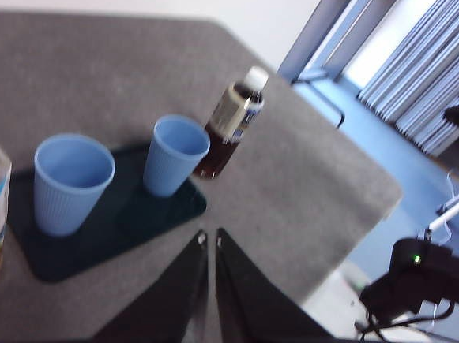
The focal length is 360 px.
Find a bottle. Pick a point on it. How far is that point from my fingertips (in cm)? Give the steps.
Where the fingertips would meet: pixel (215, 240), depth ≈ 12.3 cm
Bottle: pixel (242, 102), depth ≈ 52.0 cm
Ahead = object depth - fingertip depth = 52.0 - 12.3 = 39.7 cm
Right of the fingertips ≈ 4.2 cm
Down from the fingertips ≈ -10.6 cm
Distance = sqrt(ahead^2 + right^2 + down^2) = sqrt(39.7^2 + 4.2^2 + (-10.6)^2) = 41.3 cm
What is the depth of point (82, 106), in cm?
63.2
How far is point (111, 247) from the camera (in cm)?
46.5
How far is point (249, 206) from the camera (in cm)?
63.2
